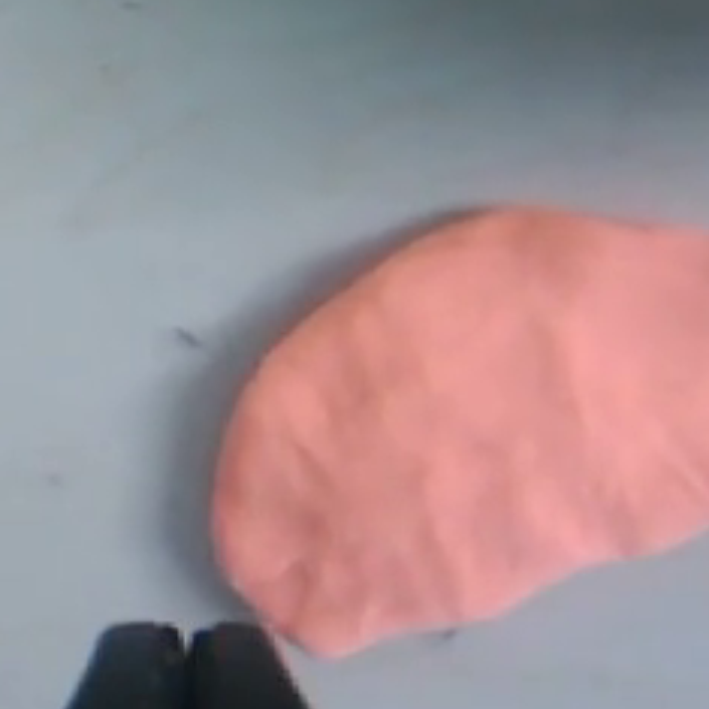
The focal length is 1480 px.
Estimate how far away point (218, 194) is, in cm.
18.7
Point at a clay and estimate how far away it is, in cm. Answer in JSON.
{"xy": [550, 393], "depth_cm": 17.4}
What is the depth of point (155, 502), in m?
0.20
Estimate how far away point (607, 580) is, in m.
0.19
